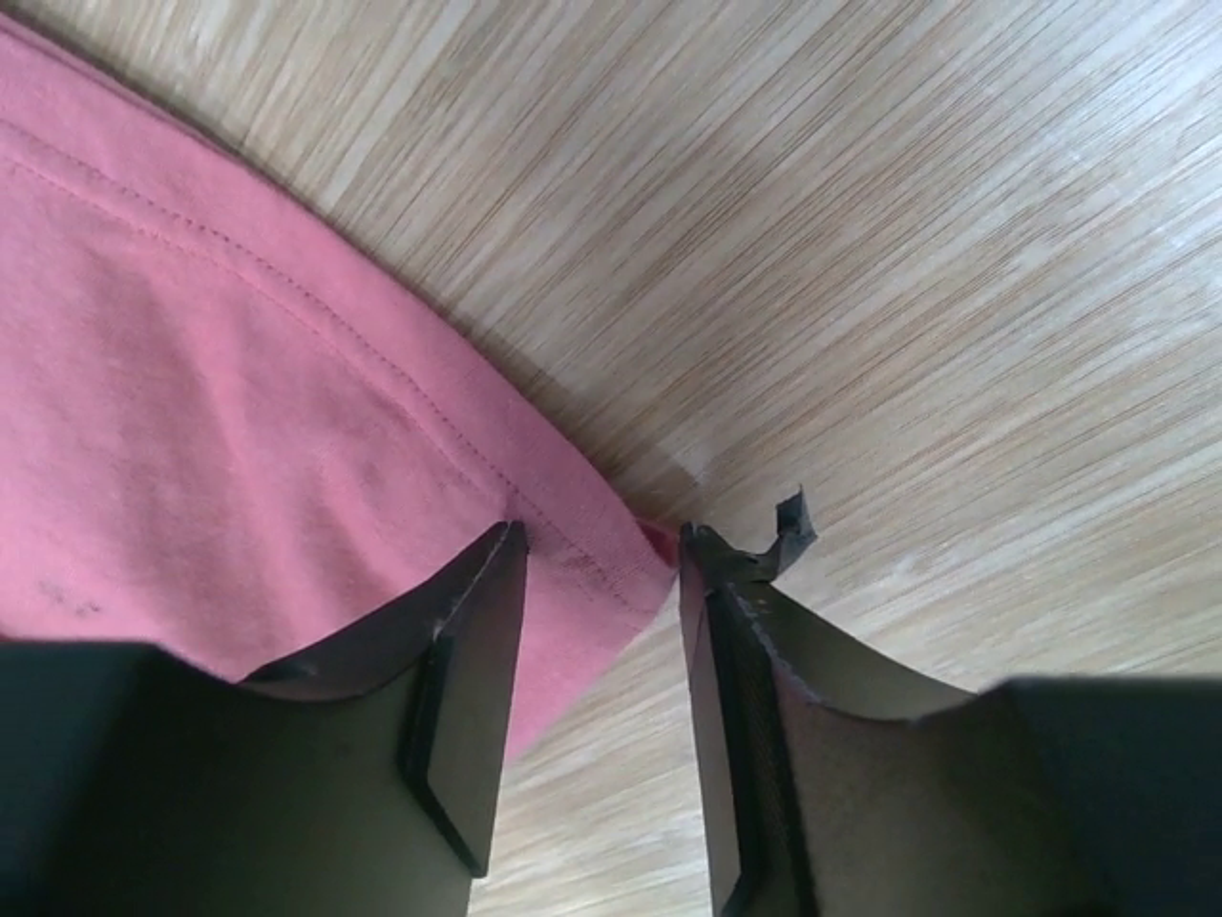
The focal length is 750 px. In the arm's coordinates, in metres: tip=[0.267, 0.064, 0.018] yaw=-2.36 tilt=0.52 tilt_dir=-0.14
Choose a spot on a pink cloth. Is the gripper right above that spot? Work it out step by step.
Pink cloth: pixel (252, 444)
Spot straight below the gripper: (600, 547)
Error right in the picture ≈ -0.074 m
Error up in the picture ≈ 0.015 m
Picture right, in the arm's axes = (cos(yaw), sin(yaw)) = (cos(-2.36), sin(-2.36)) = (-0.710, -0.704)
Picture up, in the arm's axes = (-sin(yaw), cos(yaw)) = (0.704, -0.710)
Move = error right × picture right + error up × picture up = -0.074 × (-0.710, -0.704) + 0.015 × (0.704, -0.710) = (0.063, 0.041) m
Target = tip + move = (0.267, 0.064) + (0.063, 0.041) = (0.330, 0.105) m
Distance to move = √(0.063² + 0.041²) = 0.075 m
Lined up (within 0.02 m)? 0.075 ≥ 0.02, so no
